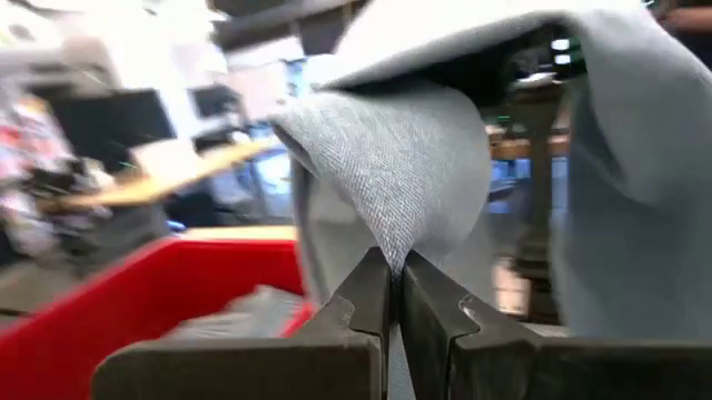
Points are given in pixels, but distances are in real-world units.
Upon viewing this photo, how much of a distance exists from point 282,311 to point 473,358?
0.599 metres

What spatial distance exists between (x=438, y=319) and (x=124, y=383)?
48 millimetres

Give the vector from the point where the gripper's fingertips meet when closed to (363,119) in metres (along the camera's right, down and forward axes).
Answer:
(-0.009, -0.045, 0.003)

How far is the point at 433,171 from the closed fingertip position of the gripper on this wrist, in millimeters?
33

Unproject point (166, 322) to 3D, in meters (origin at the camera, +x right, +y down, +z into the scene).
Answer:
(-0.376, 0.231, 0.694)

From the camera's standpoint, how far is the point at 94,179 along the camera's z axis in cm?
283.6

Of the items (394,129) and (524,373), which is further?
(394,129)

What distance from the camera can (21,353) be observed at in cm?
48.9

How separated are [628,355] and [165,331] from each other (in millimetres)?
802

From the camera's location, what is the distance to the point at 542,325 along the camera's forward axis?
0.613m

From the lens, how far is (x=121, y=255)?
3.006 meters

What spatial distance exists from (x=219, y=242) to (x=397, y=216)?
2.096ft

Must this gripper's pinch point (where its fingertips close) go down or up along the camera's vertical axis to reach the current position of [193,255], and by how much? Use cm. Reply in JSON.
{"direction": "down", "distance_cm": 8.1}

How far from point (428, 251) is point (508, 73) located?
6.20 inches

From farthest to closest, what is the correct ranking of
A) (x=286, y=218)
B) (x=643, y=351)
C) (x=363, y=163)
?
(x=286, y=218) → (x=363, y=163) → (x=643, y=351)

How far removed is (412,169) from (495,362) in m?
0.073

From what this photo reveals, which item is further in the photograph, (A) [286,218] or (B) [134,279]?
(A) [286,218]

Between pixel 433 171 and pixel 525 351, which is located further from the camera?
pixel 433 171

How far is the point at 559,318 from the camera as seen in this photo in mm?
600

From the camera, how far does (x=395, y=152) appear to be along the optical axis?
11.1cm

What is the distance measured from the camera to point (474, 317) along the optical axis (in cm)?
6.5

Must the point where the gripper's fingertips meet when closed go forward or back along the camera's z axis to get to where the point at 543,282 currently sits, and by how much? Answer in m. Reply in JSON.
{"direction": "forward", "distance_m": 0.511}

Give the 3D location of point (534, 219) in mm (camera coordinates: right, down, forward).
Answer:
(281, 25, 577)

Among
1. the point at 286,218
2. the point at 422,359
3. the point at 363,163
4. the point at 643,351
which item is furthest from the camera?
the point at 286,218

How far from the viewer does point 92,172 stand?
284.4cm

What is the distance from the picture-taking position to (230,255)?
671 millimetres

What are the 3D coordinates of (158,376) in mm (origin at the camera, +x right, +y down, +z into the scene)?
(-20, 17, 36)
